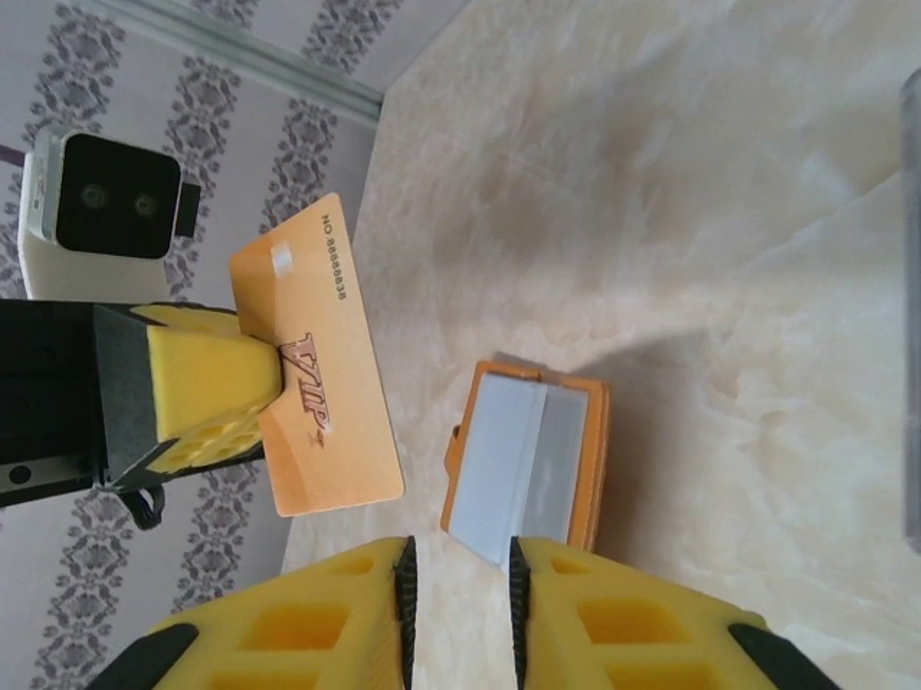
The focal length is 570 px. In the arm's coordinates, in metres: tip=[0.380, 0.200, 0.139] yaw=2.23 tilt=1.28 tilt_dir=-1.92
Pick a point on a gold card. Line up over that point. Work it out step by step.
Gold card: pixel (327, 437)
Going straight down, the gripper lands at: (881, 595)
Offset right in the image ≈ -0.066 m
Offset up in the image ≈ 0.042 m
Image right, in the arm's axes = (cos(yaw), sin(yaw)) = (cos(2.23), sin(2.23)) = (-0.612, 0.790)
Image up, in the arm's axes = (-sin(yaw), cos(yaw)) = (-0.790, -0.612)
Move = offset right × image right + offset up × image up = -0.066 × (-0.612, 0.790) + 0.042 × (-0.790, -0.612) = (0.007, -0.078) m
Goal = tip + move = (0.380, 0.200) + (0.007, -0.078) = (0.387, 0.122) m
Length of the move = √(0.007² + (-0.078)²) = 0.078 m
Lined up already (within 0.02 m)? 0.078 ≥ 0.02, so no
